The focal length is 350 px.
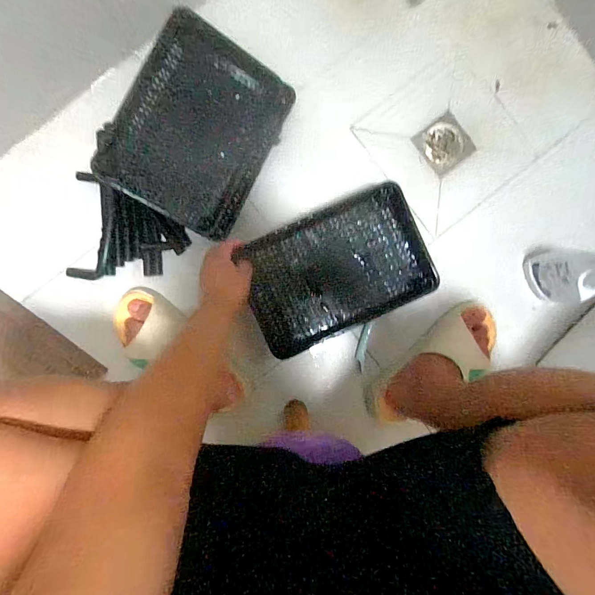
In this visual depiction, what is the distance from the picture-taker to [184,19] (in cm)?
59.1

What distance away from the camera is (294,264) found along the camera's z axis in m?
0.664

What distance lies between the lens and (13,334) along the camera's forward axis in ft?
2.215

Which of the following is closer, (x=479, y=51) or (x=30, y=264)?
(x=479, y=51)

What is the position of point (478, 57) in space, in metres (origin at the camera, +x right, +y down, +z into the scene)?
(0.359, -0.476, 0.703)

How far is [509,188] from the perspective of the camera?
2.435 ft

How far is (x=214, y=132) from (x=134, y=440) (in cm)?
54.4

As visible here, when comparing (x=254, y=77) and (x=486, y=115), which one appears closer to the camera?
(x=254, y=77)

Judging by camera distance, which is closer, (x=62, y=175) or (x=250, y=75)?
(x=250, y=75)

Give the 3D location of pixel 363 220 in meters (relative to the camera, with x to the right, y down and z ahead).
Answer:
(0.123, -0.145, 0.663)

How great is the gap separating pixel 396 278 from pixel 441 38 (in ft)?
1.591

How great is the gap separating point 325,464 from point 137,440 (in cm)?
25.4

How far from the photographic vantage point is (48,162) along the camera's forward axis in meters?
0.702

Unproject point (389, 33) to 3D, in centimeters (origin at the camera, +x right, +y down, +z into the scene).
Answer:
(18.2, -52.3, 70.2)

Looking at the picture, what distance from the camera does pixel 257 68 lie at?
634 millimetres

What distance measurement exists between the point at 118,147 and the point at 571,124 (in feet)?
2.894

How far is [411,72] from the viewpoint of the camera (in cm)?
71.2

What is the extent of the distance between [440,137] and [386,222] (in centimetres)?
22.4

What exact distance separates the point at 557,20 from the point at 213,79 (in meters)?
0.678

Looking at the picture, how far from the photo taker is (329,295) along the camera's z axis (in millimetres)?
672

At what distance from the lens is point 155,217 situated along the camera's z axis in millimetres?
659
